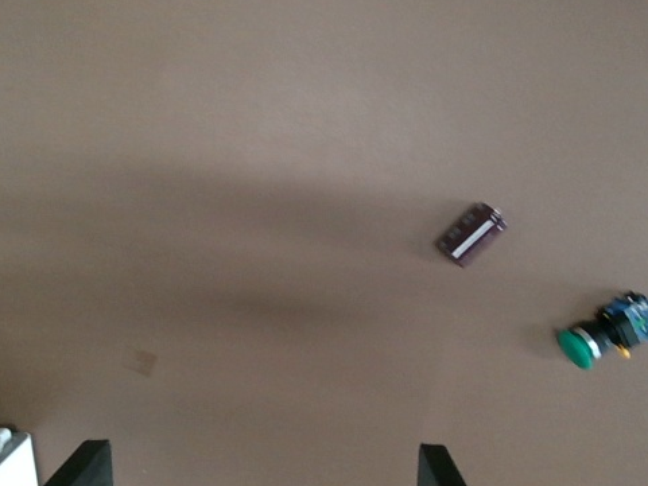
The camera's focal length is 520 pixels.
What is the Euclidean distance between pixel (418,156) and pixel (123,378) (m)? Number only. 0.335
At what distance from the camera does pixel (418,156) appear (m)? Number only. 0.446
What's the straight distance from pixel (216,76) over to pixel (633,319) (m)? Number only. 0.408
